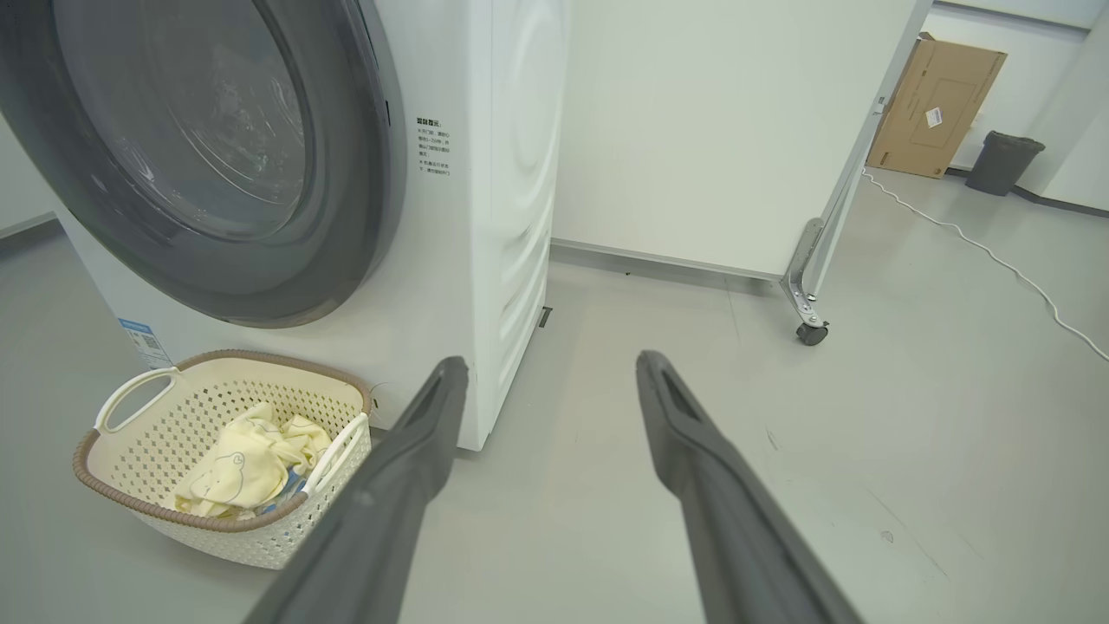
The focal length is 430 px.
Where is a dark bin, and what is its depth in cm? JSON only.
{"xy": [1001, 160], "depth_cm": 231.4}
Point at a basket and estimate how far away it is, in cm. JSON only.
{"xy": [217, 538], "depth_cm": 41.3}
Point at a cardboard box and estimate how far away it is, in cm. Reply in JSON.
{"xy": [936, 104], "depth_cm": 230.0}
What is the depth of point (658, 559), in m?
0.547
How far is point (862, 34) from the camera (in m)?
0.787
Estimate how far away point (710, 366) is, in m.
0.873
